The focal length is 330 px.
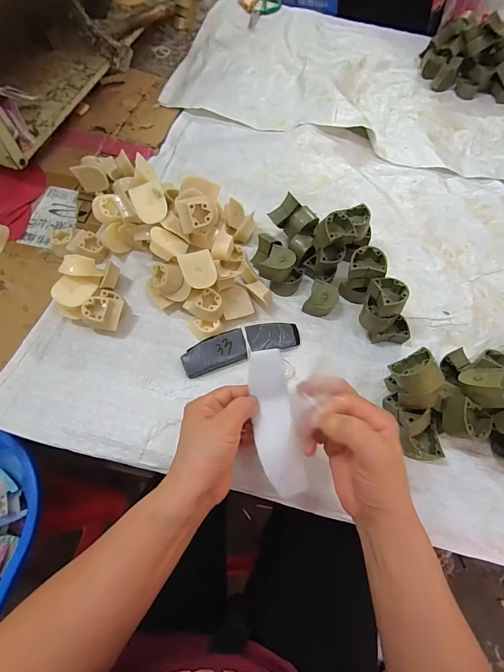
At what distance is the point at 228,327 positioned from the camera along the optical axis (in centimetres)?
45.4

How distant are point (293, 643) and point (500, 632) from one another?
916mm

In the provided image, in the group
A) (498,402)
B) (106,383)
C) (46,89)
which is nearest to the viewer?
(498,402)

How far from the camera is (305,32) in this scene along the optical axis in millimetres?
837

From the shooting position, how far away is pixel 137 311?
0.463 metres

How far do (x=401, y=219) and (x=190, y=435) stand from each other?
49.6 cm

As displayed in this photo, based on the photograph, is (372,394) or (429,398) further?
(372,394)

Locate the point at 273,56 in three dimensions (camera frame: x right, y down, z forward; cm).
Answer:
(5.0, -65.5, 77.8)

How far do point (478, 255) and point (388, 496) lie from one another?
467 mm

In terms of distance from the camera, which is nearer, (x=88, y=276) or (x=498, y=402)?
(x=498, y=402)

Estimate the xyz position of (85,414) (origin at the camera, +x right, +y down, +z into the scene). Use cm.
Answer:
(-19.5, 9.3, 39.0)

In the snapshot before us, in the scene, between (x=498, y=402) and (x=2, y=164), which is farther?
(x=2, y=164)

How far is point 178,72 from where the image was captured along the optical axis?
27.75 inches

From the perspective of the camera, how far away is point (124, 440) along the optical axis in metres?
0.380

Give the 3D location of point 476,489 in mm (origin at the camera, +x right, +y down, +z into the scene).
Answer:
(250, 171, 370)

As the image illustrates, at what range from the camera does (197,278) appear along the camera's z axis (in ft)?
1.357

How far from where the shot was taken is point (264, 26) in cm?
82.9

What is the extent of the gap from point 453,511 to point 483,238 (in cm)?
43.7

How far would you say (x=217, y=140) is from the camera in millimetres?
620

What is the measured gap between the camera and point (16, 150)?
0.497 metres

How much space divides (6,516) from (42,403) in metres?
0.209

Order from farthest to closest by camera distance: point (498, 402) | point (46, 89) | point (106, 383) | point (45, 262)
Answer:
point (46, 89), point (45, 262), point (106, 383), point (498, 402)

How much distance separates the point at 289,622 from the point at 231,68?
39.09 inches
